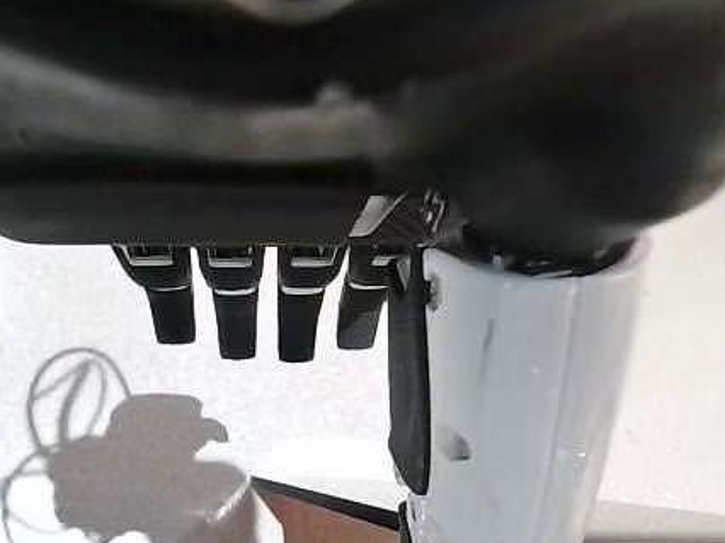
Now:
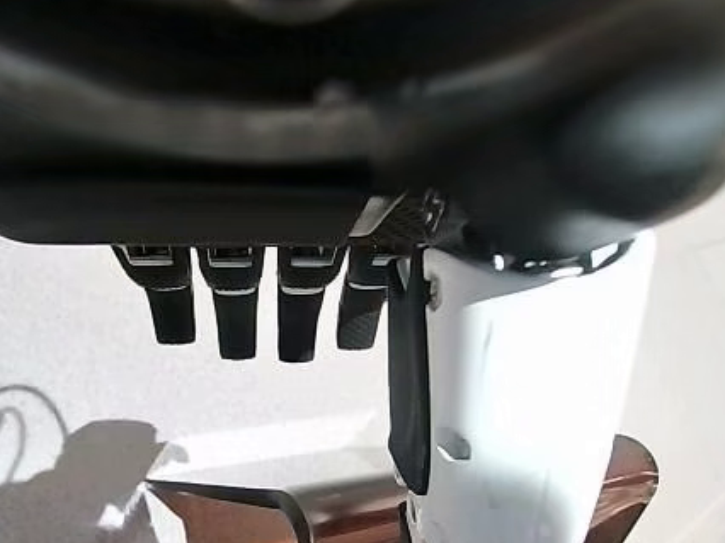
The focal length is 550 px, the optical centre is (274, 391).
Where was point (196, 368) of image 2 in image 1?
[320, 369]
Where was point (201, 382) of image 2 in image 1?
[324, 384]
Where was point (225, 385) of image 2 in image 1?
[347, 392]
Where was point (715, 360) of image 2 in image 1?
out of view
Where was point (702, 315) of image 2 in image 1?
out of view
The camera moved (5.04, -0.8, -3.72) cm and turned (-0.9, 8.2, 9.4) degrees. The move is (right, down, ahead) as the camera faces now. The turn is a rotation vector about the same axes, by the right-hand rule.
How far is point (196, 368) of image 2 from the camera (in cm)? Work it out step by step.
In image 1: (320, 369)
Lens distortion: small
Corrected for the turn = (320, 369) rotated by (0.9, -8.2, -9.4) degrees = (237, 360)
Disparity in x = 237 − 196 = 41 px
Pixels from centre = 237 − 274 = -37 px
Depth = (focal length × move right − pixels from centre × move ahead) ÷ disparity = (550 × 5.04 − (-37) × (-3.72)) ÷ 41 = (2772 − 137.64) ÷ 41 = 2634.36 ÷ 41 = 64.3 cm
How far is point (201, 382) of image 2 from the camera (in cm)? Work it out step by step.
In image 1: (324, 384)
Lens distortion: small
Corrected for the turn = (324, 384) rotated by (0.9, -8.2, -9.4) degrees = (243, 374)
Disparity in x = 243 − 201 = 42 px
Pixels from centre = 243 − 274 = -31 px
Depth = (focal length × move right − pixels from centre × move ahead) ÷ disparity = (550 × 5.04 − (-31) × (-3.72)) ÷ 42 = (2772 − 115.32) ÷ 42 = 2656.68 ÷ 42 = 63.3 cm
